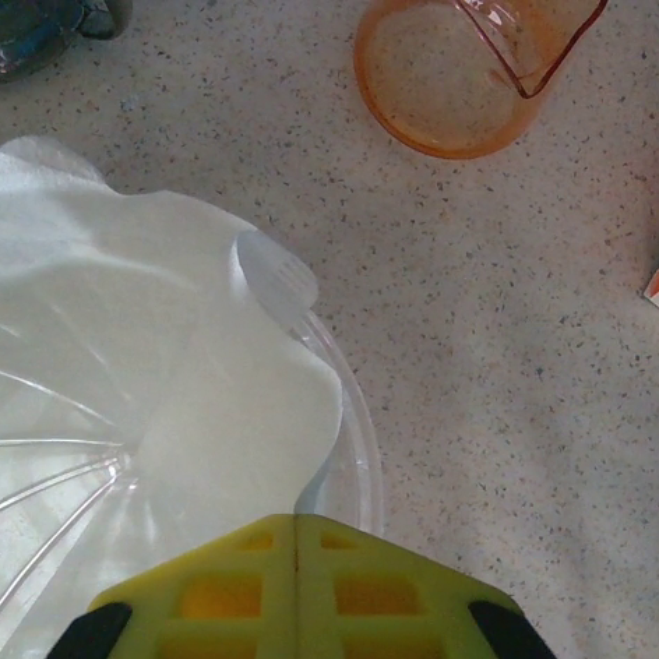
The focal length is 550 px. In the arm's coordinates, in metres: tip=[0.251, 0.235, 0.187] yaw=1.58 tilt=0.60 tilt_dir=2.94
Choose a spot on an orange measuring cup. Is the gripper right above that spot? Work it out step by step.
Orange measuring cup: pixel (453, 73)
Going straight down, the gripper lands at: (245, 456)
Offset right in the image ≈ 0.112 m
Offset up in the image ≈ 0.205 m
Image right, in the arm's axes = (cos(yaw), sin(yaw)) = (cos(1.58), sin(1.58)) = (-0.009, 1.000)
Image up, in the arm's axes = (-sin(yaw), cos(yaw)) = (-1.000, -0.009)
Move = offset right × image right + offset up × image up = 0.112 × (-0.009, 1.000) + 0.205 × (-1.000, -0.009) = (-0.206, 0.110) m
New position = tip + move = (0.251, 0.235) + (-0.206, 0.110) = (0.045, 0.345) m
Distance to move = √((-0.206)² + 0.110²) = 0.234 m
Lined up (within 0.02 m)? 0.234 ≥ 0.02, so no
